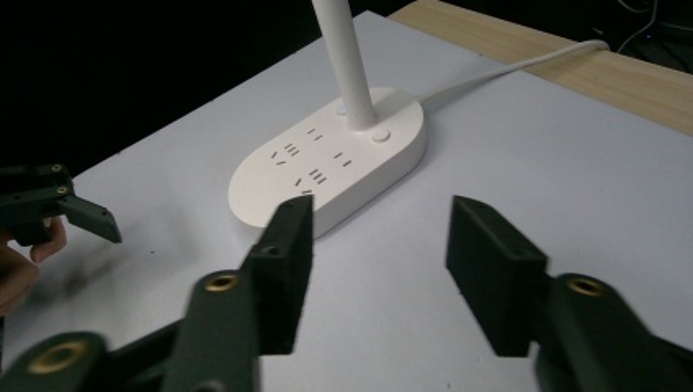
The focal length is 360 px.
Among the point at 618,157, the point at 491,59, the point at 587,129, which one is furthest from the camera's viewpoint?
the point at 491,59

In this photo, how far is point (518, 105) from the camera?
0.32 meters

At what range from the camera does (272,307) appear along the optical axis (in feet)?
0.25

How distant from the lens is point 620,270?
0.679 ft

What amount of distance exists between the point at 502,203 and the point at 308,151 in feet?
0.52

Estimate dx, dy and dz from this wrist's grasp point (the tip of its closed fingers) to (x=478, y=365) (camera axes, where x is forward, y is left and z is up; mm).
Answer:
(83, -64, -87)

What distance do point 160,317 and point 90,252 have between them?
129 mm

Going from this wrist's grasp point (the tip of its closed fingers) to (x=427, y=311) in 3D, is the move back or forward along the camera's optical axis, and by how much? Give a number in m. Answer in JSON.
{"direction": "forward", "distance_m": 0.109}

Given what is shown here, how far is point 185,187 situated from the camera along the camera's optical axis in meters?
0.36

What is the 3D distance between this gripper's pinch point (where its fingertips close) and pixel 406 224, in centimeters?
15.8

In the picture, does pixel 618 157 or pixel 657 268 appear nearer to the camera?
pixel 657 268

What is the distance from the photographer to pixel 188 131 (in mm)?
427

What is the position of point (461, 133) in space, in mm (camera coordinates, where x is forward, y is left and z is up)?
(311, -101, 55)

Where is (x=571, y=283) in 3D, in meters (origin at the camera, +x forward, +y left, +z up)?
(0.067, -0.043, -0.017)

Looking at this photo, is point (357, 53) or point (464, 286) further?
point (357, 53)

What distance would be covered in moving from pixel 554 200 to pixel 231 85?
444mm

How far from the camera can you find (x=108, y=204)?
0.38m

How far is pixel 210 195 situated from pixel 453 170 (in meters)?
0.23

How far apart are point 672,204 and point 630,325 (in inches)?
9.13

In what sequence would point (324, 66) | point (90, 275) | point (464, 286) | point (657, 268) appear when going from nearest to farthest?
point (464, 286) < point (657, 268) < point (90, 275) < point (324, 66)

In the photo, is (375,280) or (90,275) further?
(90,275)

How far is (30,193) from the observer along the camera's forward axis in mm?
237

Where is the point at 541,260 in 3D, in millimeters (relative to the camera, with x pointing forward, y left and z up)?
(69, -38, -13)

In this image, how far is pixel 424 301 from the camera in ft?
0.74

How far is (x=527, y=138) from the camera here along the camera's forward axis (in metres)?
0.29

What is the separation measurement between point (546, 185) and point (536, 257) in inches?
8.46

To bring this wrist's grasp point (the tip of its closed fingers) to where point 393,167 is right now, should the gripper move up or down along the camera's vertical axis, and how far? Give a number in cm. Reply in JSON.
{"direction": "up", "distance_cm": 2.9}
